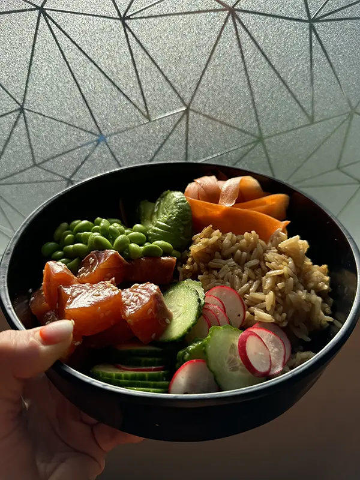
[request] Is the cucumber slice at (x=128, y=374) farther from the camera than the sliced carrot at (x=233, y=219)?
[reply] Nope
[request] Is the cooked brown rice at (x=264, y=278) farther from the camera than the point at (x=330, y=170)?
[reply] Nope
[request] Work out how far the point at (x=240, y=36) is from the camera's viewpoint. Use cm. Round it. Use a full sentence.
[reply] From the viewpoint of this photo, the point at (x=240, y=36) is 43 cm away.
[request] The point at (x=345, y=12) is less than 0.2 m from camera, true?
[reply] Nope
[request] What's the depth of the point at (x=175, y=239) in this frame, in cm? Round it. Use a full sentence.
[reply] The camera is separated from the point at (x=175, y=239) by 39 cm.
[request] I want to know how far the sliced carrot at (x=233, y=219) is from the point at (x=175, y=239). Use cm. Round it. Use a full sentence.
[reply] The sliced carrot at (x=233, y=219) and the point at (x=175, y=239) are 3 cm apart.
